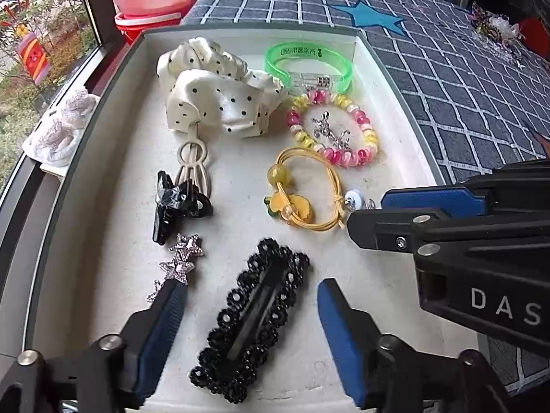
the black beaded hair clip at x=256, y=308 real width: 2.6 centimeters
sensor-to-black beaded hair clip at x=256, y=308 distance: 12.9 centimeters
